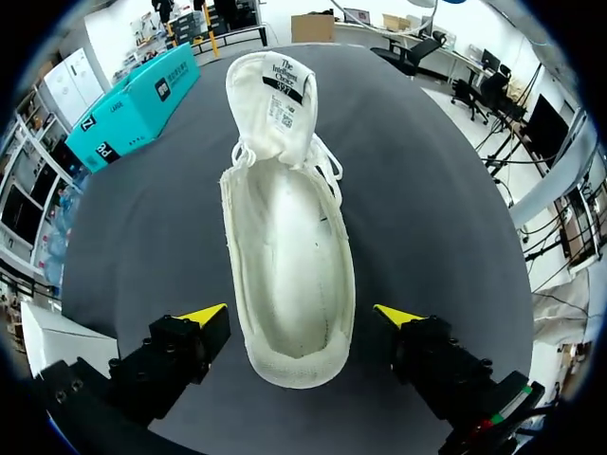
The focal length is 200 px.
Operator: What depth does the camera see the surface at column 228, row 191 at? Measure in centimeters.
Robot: 11 centimeters
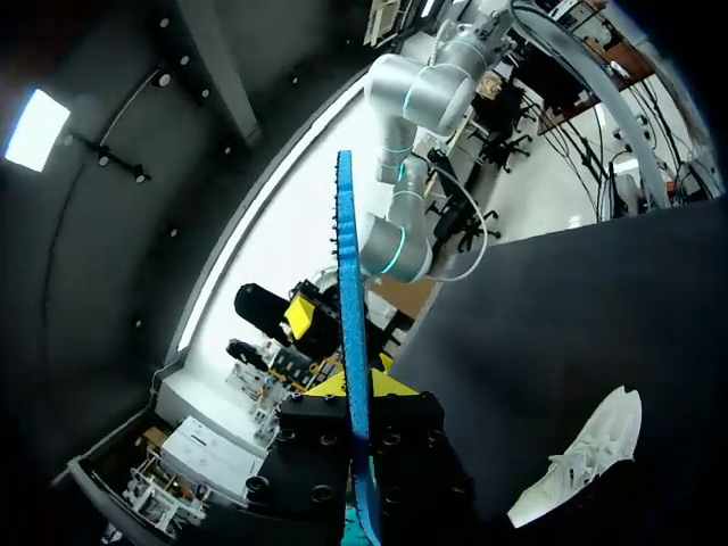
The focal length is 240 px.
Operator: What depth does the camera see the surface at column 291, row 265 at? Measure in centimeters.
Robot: 314 centimeters
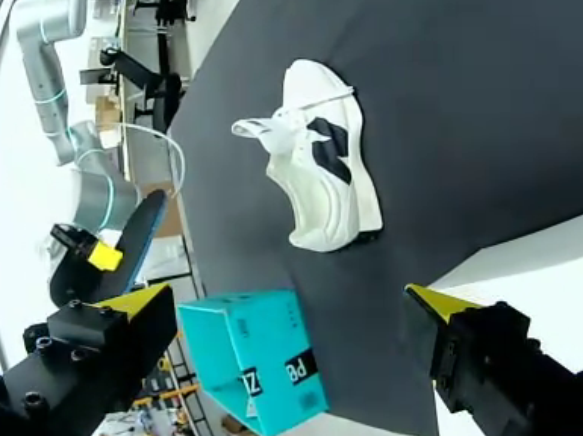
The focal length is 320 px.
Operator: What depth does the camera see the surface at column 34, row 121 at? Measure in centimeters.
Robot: 259 centimeters
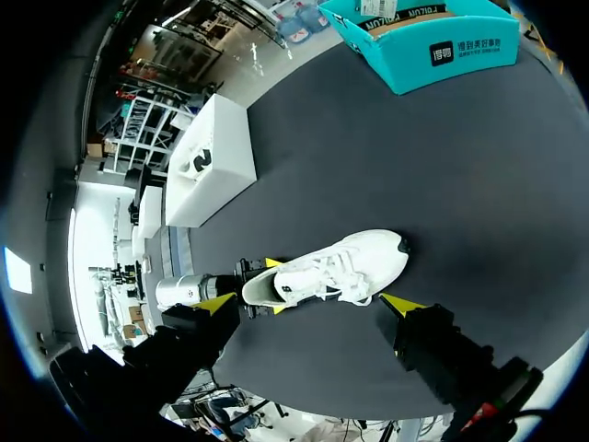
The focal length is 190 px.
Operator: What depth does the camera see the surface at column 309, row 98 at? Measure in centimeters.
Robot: 41 centimeters
